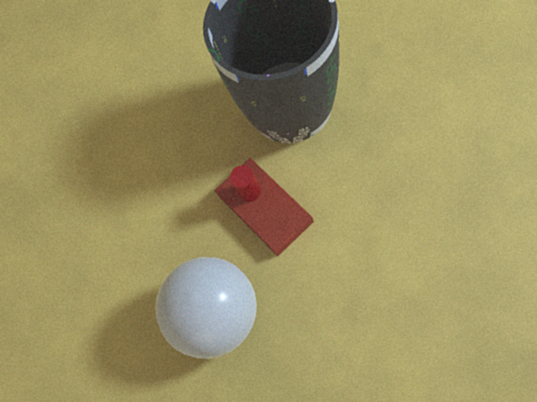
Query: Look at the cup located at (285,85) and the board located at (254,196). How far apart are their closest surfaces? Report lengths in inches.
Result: 0.8
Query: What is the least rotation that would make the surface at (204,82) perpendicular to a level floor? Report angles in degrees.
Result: 90
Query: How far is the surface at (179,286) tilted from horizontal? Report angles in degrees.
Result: 24
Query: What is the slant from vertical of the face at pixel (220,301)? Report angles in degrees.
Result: 61
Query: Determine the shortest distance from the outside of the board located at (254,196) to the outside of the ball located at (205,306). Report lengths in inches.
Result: 1.2
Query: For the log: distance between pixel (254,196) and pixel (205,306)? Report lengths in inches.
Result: 3.9
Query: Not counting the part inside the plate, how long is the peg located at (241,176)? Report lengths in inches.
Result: 1.2
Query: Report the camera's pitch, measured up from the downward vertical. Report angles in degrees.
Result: 21
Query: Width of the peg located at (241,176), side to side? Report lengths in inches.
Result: 0.7
